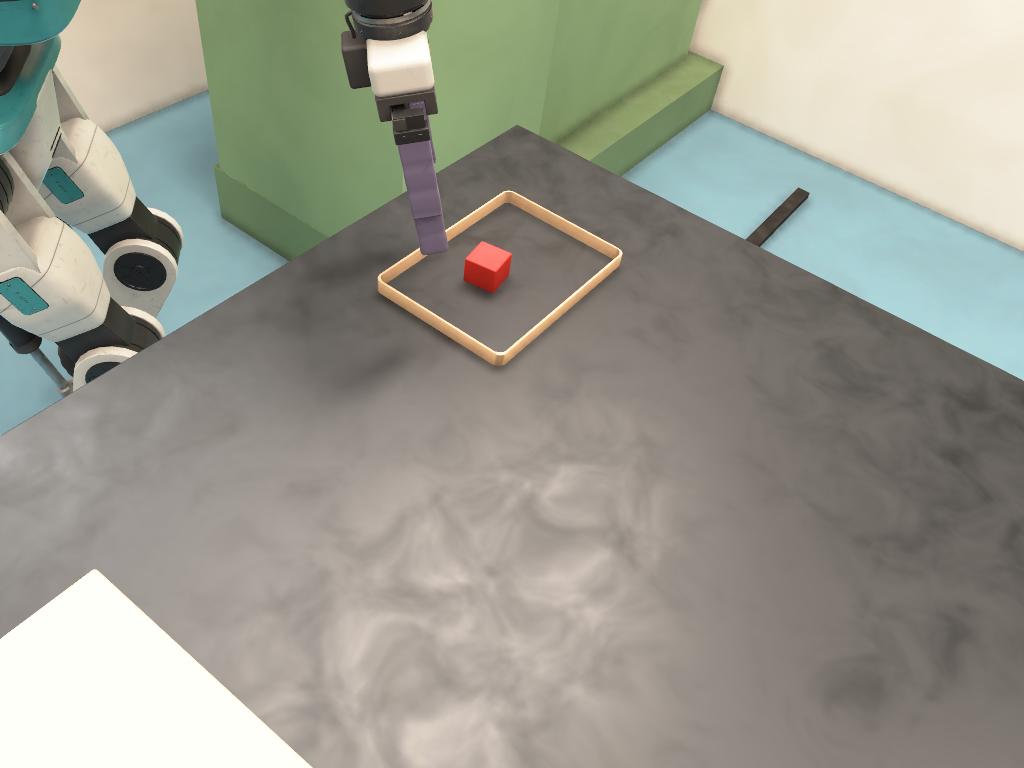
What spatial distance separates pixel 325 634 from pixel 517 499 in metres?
0.188

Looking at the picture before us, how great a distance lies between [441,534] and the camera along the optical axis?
27.19 inches

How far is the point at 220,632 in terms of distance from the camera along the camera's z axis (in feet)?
2.018

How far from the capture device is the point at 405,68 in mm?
659

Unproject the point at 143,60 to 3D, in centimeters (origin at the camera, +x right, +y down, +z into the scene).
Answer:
(-104.5, -91.7, 249.0)

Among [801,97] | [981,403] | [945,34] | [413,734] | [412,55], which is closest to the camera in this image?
[413,734]

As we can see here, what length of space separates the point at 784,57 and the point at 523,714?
2631 millimetres

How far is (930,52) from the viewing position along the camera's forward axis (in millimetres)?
2493

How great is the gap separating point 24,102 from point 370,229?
0.534 meters

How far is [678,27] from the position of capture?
8.933ft

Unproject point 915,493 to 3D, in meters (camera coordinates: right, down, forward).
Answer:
(0.356, 0.097, 0.776)

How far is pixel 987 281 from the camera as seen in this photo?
2511 mm

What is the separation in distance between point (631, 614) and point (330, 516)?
0.802 feet

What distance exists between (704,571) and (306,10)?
1424mm

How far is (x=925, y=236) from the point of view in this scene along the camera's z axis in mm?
2631

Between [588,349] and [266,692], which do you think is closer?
[266,692]

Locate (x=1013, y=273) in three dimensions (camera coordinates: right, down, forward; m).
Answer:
(1.458, -0.321, 2.552)

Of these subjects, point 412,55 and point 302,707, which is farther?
point 412,55

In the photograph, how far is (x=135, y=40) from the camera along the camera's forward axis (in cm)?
243.7

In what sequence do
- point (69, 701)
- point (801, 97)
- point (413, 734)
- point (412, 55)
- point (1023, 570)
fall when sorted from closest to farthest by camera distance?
point (69, 701)
point (413, 734)
point (412, 55)
point (1023, 570)
point (801, 97)

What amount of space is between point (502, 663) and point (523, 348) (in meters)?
0.321

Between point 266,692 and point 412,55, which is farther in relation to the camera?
point 412,55

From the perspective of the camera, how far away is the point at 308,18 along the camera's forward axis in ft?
5.558
